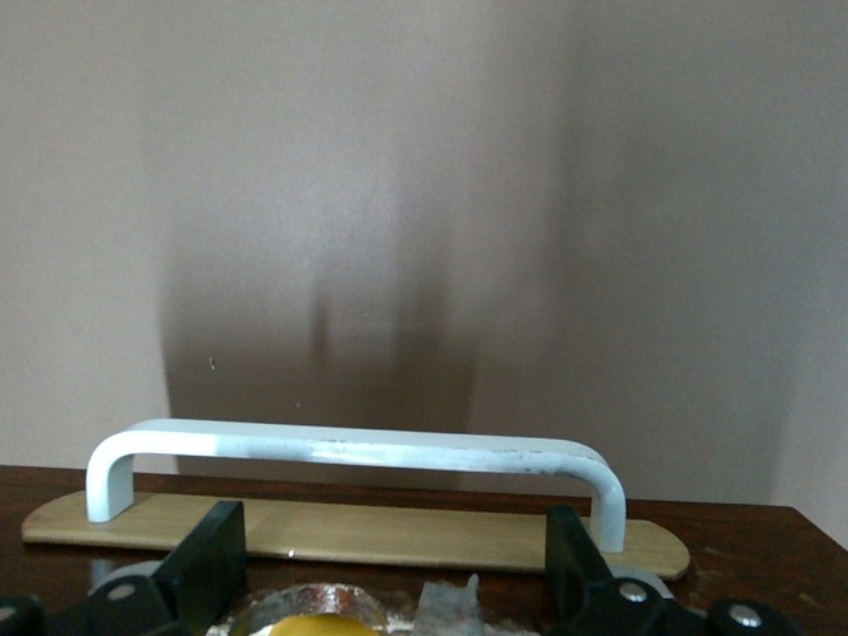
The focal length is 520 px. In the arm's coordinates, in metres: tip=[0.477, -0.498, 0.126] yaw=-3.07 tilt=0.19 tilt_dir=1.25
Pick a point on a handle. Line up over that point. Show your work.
Handle: pixel (346, 452)
Where the gripper would land: (426, 370)
Error right in the image ~ -0.015 m
Error up in the image ~ 0.022 m, after correcting for the viewing angle (in raw pixels, the point is below the landing spot)
Image right, in the arm's axes = (cos(yaw), sin(yaw)) = (cos(-3.07), sin(-3.07)) = (-0.997, -0.072)
Image up, in the arm's axes = (-sin(yaw), cos(yaw)) = (0.072, -0.997)
Move = error right * image right + error up * image up = -0.015 * (-0.997, -0.072) + 0.022 * (0.072, -0.997) = (0.017, -0.021) m
Goal = tip + move = (0.477, -0.498) + (0.017, -0.021) = (0.494, -0.519) m
Distance to move = sqrt(0.017**2 + (-0.021)**2) = 0.027 m
Already lined up (within 0.02 m)? 0.027 >= 0.02, so no
